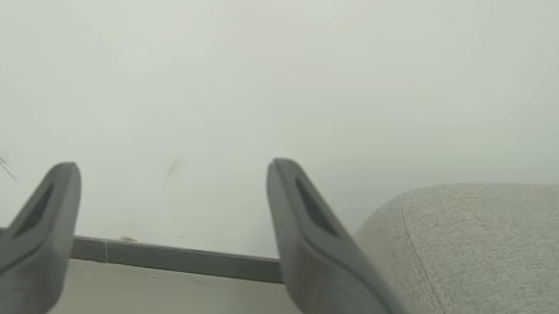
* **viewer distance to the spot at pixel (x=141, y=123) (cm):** 68.1
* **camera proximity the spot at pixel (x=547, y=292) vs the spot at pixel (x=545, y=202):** spot at pixel (x=547, y=292)
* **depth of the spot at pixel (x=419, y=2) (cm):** 63.3
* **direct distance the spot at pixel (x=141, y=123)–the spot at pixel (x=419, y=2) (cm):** 38.0
